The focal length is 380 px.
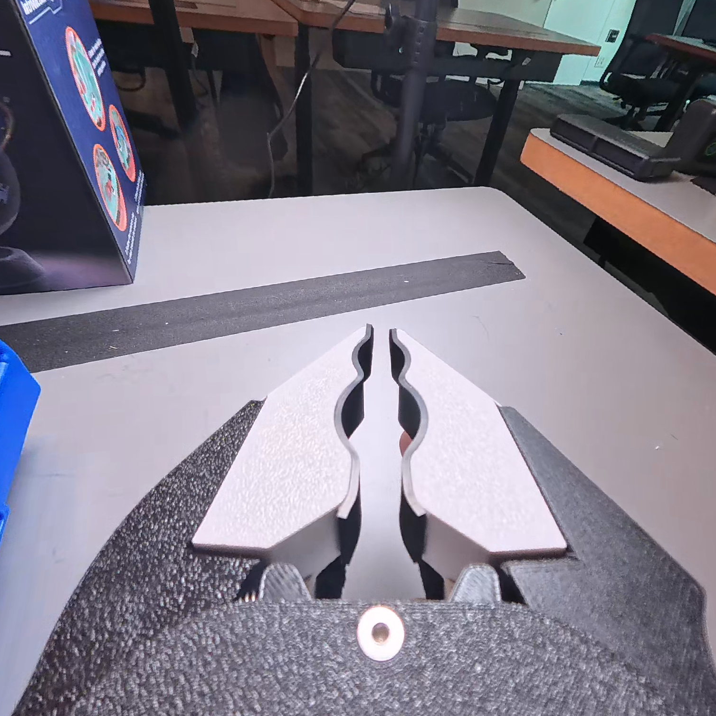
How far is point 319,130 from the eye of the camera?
2709 mm

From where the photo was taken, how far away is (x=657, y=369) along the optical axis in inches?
10.79

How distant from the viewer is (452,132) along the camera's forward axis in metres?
2.921

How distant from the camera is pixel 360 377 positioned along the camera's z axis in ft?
0.345

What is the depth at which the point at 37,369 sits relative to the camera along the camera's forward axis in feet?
0.776

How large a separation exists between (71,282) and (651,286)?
49.9 cm

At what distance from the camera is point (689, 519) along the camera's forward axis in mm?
194

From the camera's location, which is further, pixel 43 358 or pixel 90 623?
pixel 43 358

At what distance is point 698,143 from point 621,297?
0.201 metres

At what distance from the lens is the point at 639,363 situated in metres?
0.278

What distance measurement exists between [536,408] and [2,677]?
0.895 ft

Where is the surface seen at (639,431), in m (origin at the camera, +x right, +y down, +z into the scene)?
(0.183, 0.048, 0.233)

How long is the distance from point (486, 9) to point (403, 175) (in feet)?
15.884

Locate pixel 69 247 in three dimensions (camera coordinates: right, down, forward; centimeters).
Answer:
(-18.6, -7.2, 26.7)

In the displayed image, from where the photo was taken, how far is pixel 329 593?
0.535ft

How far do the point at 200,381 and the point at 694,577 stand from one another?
28.3 centimetres

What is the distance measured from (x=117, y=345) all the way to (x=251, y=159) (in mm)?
2024

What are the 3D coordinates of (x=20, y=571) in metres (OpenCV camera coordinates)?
(-0.136, 0.087, 0.165)

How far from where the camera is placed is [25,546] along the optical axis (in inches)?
6.73
